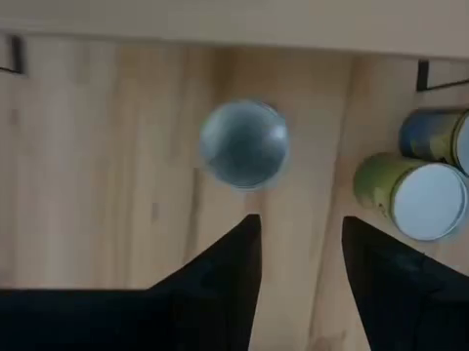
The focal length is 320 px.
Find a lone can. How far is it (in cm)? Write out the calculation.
Location: (245, 142)
Endpoints: (199, 144), (288, 144)
Size in the image = 288 − 199 = 89 px
Physical size ≈ 6.6 cm
Depth = focal length × physical size / size in the image = 320 × 6.6 / 89 = 23.7 cm
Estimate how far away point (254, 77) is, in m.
0.317
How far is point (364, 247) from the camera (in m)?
0.086
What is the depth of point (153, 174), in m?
0.322
